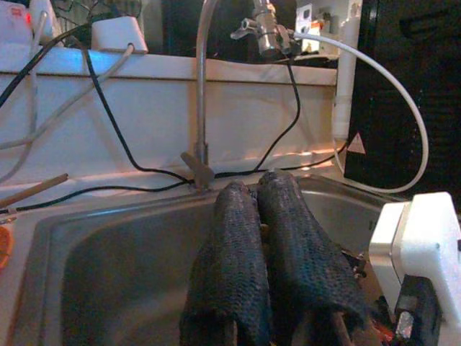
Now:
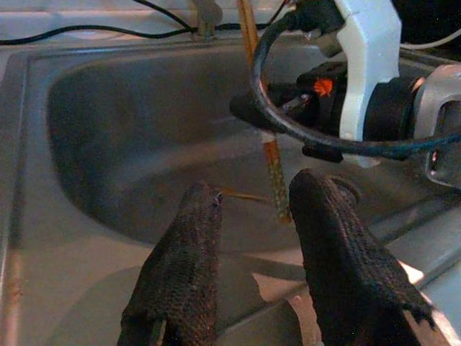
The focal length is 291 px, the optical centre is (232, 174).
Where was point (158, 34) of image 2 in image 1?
[160, 188]
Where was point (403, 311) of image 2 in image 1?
on the gripper
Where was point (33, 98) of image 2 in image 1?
[54, 269]
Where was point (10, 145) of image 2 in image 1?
[33, 330]
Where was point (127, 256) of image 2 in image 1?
out of view
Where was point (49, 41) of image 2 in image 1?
[70, 201]
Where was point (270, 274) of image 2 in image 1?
out of view
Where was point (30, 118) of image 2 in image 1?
[51, 294]
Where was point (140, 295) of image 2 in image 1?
on the gripper
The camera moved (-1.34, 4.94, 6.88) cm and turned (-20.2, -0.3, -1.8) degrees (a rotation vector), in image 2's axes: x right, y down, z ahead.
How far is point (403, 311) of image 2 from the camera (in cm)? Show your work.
Match in image 1: it moves with the camera, so can't triangulate
Estimated depth: about 5.4 cm
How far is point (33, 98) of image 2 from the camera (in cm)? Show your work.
Match in image 1: (54, 269)
Lens distortion: small
Without the rotation = (54, 269) rotated by (20.2, 0.3, 1.8) degrees = (63, 158)
Disparity in y = 158 - 98 = 60 px
Pixels from centre = 158 - 174 = -16 px
Depth = (focal length * move down - pixels from centre * move ahead) / disparity = (291 * 4.94 - (-16) * 6.88) / 60 = (1437.54 - (-110.08)) / 60 = 1547.62 / 60 = 25.8 cm
